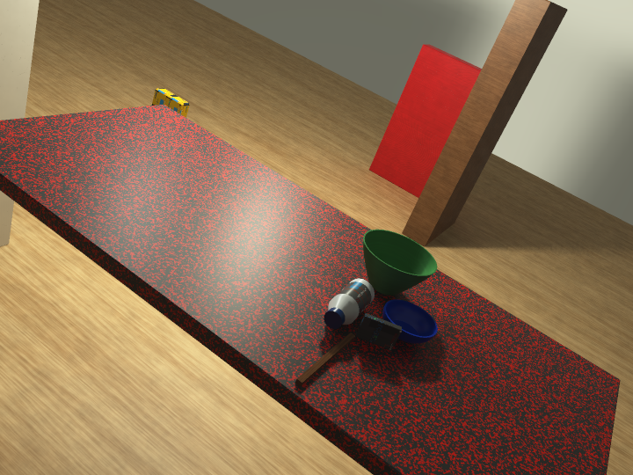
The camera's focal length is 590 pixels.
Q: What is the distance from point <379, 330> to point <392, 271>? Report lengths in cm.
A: 12.6 cm
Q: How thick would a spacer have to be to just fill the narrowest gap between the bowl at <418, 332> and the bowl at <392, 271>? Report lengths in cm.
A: 3.2 cm
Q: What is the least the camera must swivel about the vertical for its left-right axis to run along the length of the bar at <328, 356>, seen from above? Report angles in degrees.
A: 58°
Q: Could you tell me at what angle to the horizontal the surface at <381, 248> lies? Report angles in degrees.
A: 61°
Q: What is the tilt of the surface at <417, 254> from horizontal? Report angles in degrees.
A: 66°
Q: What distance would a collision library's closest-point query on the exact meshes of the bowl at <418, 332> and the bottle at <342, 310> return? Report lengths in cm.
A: 2.3 cm
